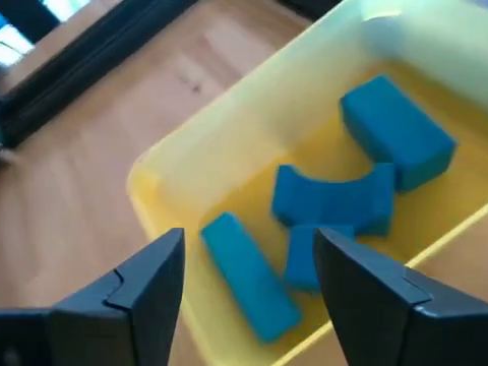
<question>To get the tool pointing straight at the yellow tray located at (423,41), which way do I go and by how much?
(a) 4.1 inches right, then 2.6 inches down
(b) 4.1 inches left, then 2.6 inches down
(c) 4.1 inches left, then 2.6 inches up
(d) 4.1 inches right, then 2.6 inches up</question>
<answer>(d) 4.1 inches right, then 2.6 inches up</answer>
<question>What forward distance along the gripper's axis separates the fingertips from the yellow tray?
(a) 4.2 inches
(b) 2.6 inches
(c) 1.6 inches</question>
<answer>(a) 4.2 inches</answer>
